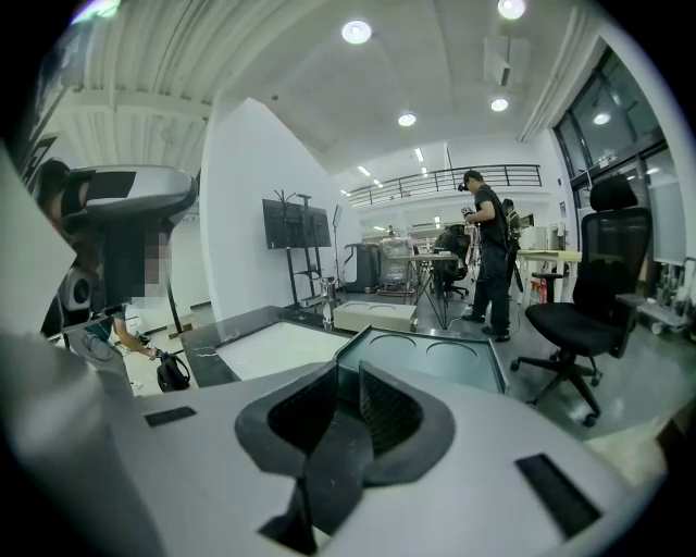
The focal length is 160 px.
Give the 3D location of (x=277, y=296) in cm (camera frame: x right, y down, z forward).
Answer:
(-101.1, 20.1, 229.1)

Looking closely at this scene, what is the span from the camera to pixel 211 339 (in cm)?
48.5

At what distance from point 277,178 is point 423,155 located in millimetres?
6703

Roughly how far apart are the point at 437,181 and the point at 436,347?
655.1 cm

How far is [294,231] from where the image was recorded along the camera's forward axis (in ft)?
7.146

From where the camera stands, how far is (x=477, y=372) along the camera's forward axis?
174 mm

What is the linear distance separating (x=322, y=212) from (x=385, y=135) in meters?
4.941

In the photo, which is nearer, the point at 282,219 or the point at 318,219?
the point at 282,219

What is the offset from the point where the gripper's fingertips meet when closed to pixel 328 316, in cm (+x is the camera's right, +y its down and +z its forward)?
(-5.9, 6.8, 48.1)

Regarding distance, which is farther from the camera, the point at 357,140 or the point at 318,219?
the point at 357,140

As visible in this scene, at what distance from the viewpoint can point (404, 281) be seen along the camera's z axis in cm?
279.7

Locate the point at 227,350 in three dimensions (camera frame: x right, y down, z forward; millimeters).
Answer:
(-386, 221, 442)

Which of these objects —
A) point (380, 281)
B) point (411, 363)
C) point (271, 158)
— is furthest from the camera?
point (380, 281)

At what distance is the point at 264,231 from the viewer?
2023mm

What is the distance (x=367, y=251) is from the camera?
3116 mm

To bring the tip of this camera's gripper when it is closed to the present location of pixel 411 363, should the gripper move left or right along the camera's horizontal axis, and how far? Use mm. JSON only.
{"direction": "right", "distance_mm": 105}

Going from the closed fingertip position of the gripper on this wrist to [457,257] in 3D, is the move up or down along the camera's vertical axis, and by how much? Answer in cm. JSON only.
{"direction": "up", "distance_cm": 26.3}

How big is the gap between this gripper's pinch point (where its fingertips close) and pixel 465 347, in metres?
0.251

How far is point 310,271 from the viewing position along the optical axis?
2.374 meters

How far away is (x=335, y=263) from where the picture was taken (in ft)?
10.444

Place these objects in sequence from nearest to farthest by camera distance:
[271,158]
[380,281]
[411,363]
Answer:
[411,363], [271,158], [380,281]

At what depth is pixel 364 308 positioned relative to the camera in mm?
530

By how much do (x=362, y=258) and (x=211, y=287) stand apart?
259.5 cm

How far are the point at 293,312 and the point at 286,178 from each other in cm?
241.8

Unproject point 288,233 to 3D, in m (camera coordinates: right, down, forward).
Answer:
(-0.790, -0.668, 2.107)

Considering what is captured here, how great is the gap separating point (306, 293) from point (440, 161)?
7.709 m

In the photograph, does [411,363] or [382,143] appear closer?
[411,363]
